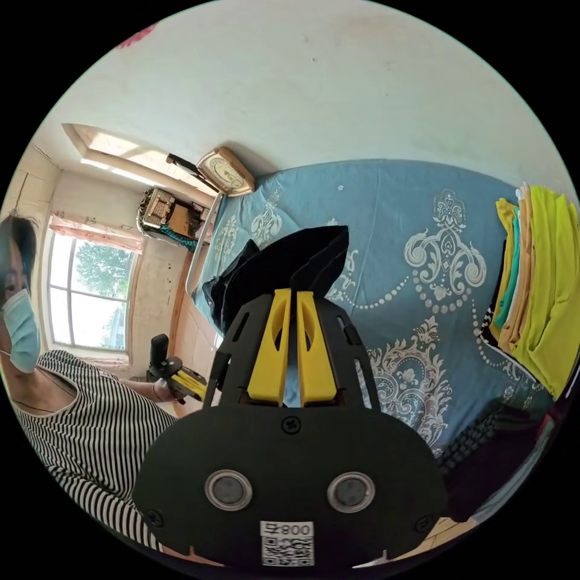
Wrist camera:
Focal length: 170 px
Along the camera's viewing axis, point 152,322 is 137.6 inches out.
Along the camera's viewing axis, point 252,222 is 42.8 inches out.
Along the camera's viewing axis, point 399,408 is 17.1 inches out.
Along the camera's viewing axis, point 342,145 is 23.4 inches out.
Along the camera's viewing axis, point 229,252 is 47.6 inches out.
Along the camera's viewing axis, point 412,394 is 16.5 inches out.
